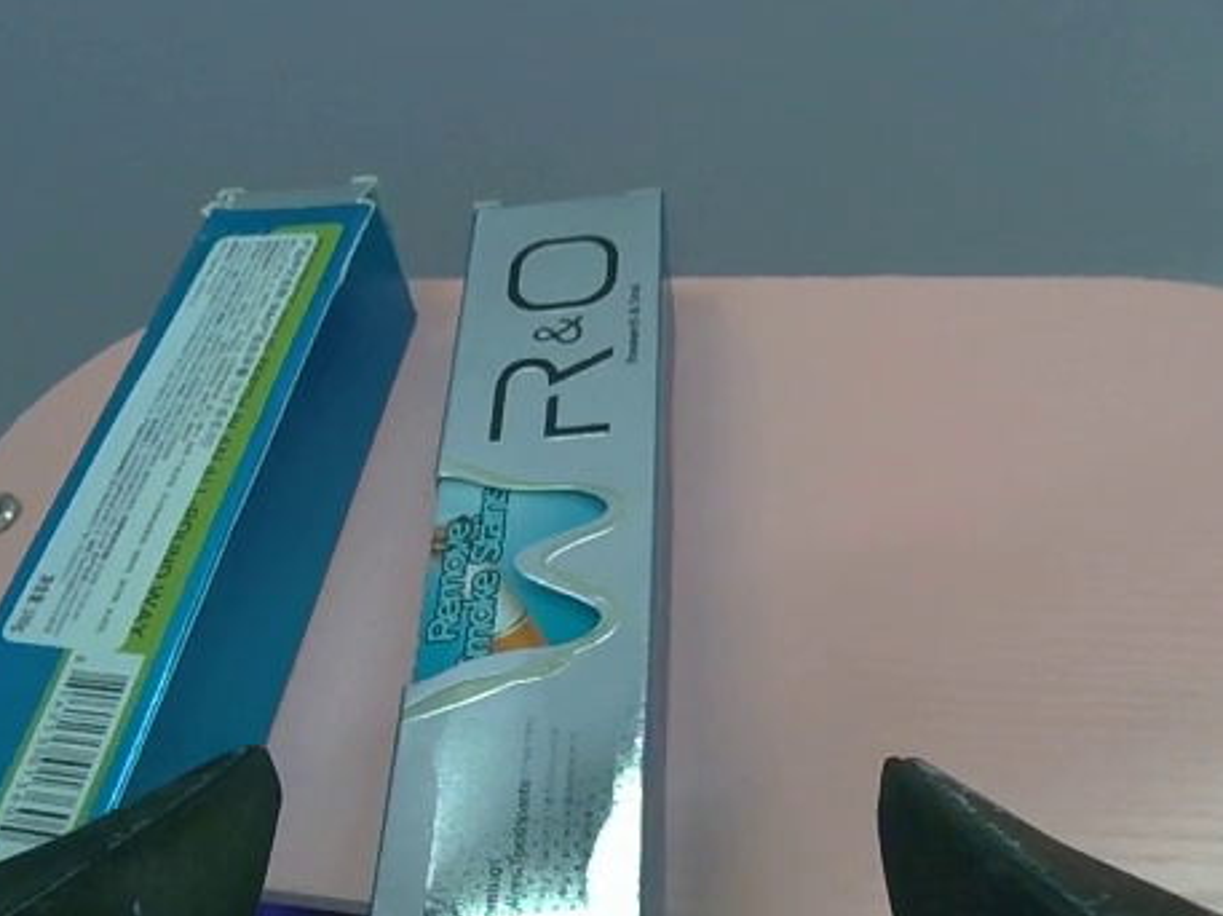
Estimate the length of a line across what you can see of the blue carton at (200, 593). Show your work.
Real size ~ 6.0 cm
Opposite edges: (50, 514), (299, 646)
Size in the image = sqrt((299 - 50)**2 + (646 - 514)**2) = 282 px
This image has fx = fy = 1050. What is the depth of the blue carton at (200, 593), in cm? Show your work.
Distance from the camera = focal length * real size / size in the image = 1050 * 6.0 / 282 = 22.3 cm
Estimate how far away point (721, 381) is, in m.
0.270
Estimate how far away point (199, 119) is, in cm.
40.1
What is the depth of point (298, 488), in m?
0.241
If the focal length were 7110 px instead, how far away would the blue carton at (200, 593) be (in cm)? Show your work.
Distance from the camera = focal length * real size / size in the image = 7110 * 6.0 / 282 = 151.3 cm
